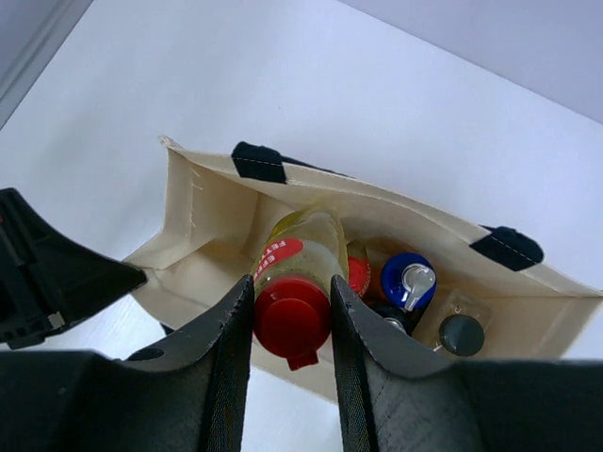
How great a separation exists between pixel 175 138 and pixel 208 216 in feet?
0.854

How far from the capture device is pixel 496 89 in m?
0.542

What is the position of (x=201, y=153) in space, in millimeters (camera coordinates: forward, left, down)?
(279, 76, -57)

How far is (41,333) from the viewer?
231 millimetres

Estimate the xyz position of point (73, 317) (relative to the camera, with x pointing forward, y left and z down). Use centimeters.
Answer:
(24.1, 15.0, 5.8)

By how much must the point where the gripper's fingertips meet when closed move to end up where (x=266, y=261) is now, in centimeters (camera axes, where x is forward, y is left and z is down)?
(0.8, 1.1, -0.7)

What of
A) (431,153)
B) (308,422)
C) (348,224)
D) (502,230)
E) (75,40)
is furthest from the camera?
(75,40)

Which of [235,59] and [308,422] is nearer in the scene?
[308,422]

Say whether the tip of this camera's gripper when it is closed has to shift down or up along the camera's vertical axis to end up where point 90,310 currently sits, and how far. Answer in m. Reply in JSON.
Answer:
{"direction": "down", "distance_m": 0.038}

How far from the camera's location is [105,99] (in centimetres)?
55.1

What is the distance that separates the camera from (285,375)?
261mm

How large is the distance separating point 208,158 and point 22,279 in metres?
0.144

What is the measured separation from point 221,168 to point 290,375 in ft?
0.540

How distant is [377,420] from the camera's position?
62 mm

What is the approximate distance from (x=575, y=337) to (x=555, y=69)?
0.409 metres

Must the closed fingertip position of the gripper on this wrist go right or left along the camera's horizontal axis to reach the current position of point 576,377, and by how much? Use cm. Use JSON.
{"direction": "right", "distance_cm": 2.9}

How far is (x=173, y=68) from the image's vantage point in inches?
21.93

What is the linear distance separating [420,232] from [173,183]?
0.672ft

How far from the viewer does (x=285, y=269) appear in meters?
0.142

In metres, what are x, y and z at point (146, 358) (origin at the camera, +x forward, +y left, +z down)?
(0.069, 0.029, 0.024)

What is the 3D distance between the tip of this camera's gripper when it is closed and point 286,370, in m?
0.140

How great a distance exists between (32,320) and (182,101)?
0.407 m

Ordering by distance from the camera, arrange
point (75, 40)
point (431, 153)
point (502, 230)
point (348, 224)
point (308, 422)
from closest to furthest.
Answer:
point (502, 230)
point (348, 224)
point (308, 422)
point (431, 153)
point (75, 40)

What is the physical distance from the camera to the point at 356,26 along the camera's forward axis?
0.563 metres

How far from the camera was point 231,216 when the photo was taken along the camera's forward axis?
37.8cm

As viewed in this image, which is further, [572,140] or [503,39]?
[572,140]

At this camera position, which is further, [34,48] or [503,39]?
[34,48]
